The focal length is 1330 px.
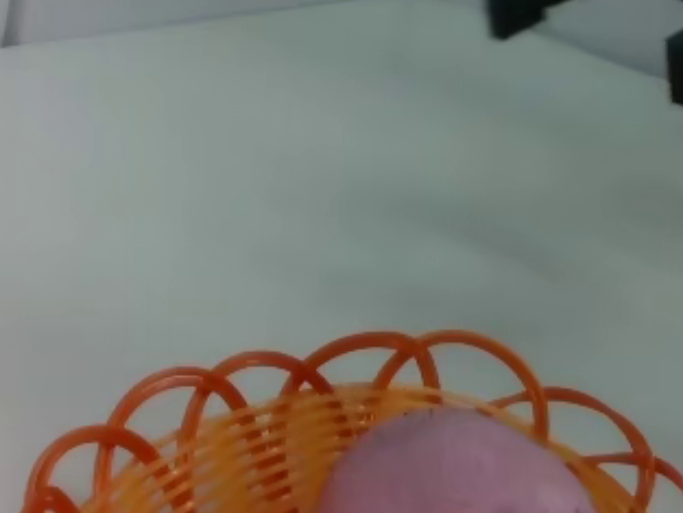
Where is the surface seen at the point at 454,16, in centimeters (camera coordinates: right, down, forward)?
(7.4, -15.7, 86.3)

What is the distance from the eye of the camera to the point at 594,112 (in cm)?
74.5

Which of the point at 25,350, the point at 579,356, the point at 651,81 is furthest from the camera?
the point at 651,81

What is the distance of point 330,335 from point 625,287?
0.155m

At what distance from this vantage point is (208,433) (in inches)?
11.76

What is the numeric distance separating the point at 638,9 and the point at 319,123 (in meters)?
0.333

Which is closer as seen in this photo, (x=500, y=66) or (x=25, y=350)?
(x=25, y=350)

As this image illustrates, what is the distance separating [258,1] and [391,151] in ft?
0.575

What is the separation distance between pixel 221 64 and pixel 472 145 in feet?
0.426

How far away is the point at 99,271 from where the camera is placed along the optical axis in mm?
433

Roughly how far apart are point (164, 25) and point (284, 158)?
0.153m

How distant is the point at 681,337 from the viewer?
0.503 meters

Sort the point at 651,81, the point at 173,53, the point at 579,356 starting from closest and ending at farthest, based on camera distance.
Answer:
the point at 579,356, the point at 173,53, the point at 651,81

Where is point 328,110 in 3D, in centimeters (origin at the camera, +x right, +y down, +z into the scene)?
(-0.6, -7.0, 63.1)

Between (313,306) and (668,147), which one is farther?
(668,147)

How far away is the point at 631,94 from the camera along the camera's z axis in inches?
31.51

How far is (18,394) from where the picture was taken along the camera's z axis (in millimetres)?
361

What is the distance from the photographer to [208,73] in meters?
0.635

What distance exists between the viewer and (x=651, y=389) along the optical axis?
458 millimetres

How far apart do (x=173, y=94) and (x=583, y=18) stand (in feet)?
1.238

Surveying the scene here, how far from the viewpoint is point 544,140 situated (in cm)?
67.5

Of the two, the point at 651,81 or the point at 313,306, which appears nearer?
the point at 313,306

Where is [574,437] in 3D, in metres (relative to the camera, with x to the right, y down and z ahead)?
(0.072, 0.056, 0.413)
